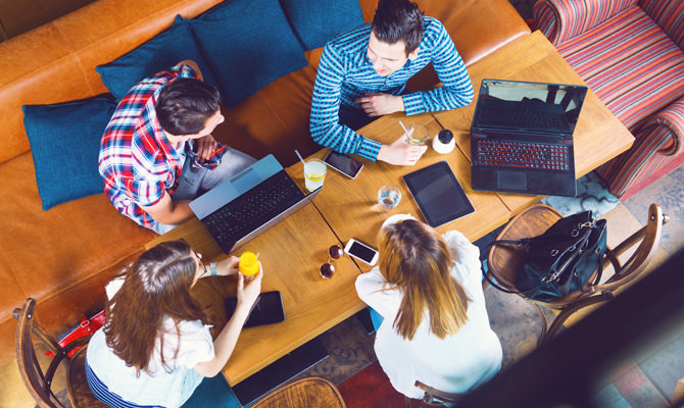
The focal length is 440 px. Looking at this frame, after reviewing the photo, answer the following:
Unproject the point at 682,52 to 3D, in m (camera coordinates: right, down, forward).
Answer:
(1.86, -0.83, 2.42)

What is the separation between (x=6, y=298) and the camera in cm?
187

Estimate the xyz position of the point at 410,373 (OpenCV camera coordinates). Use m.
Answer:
(0.24, 0.59, 1.53)

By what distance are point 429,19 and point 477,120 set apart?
445mm

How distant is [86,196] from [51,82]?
0.52m

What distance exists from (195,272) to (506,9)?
6.45 ft

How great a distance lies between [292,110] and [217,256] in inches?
38.4

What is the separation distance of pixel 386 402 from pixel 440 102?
55.5 inches

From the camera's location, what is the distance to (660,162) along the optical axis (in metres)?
2.32

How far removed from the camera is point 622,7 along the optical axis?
2.47 metres

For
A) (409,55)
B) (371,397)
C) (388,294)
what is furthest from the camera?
(371,397)

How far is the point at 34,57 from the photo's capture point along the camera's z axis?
189 centimetres

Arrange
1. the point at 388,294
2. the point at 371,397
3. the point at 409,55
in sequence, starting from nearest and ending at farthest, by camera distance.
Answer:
1. the point at 388,294
2. the point at 409,55
3. the point at 371,397

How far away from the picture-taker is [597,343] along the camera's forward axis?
0.35 m

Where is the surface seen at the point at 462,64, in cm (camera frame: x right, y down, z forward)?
(50, -58, 183)

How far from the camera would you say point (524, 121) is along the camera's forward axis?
1758mm

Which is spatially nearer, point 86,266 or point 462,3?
point 86,266

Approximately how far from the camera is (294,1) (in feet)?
7.16

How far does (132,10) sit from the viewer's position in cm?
199

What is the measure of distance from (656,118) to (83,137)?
8.75 ft

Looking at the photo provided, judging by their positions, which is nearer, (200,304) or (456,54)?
(200,304)

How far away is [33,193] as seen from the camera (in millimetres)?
2037

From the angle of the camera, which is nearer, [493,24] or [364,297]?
[364,297]
